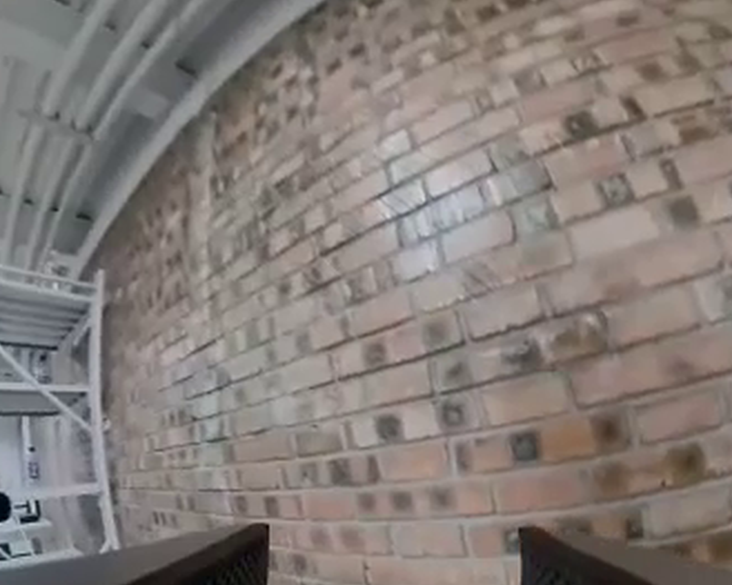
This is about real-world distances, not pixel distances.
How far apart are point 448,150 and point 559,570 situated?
1.979 feet

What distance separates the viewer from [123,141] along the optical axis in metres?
1.848

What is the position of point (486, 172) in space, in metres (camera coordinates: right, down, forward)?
(0.185, -0.195, 0.511)

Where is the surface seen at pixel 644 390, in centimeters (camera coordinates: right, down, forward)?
(33.8, 10.8, 31.8)

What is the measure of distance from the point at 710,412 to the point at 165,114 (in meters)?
2.154

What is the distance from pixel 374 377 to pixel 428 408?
107 mm

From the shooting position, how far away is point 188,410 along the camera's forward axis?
2.726ft

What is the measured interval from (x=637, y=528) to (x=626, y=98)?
614mm

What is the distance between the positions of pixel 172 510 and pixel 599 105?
137.8 centimetres

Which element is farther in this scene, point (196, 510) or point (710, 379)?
point (196, 510)

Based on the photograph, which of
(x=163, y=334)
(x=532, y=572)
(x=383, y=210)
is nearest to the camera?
(x=532, y=572)

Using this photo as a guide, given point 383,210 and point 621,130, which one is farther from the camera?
point 383,210

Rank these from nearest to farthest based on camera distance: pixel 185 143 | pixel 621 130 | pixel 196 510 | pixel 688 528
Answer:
pixel 688 528 < pixel 621 130 < pixel 196 510 < pixel 185 143

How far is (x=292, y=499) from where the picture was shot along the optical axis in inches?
22.40

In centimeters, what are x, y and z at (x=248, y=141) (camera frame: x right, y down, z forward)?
(-34.1, -44.2, 94.7)

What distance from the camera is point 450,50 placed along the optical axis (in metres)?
0.622

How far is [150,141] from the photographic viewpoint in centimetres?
156.3

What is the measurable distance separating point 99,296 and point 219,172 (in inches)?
38.30

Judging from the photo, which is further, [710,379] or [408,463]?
[408,463]

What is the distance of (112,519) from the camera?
40.39 inches

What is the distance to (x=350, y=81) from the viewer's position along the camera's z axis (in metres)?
0.759

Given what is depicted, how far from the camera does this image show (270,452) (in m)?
0.625

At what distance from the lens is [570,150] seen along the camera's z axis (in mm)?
444
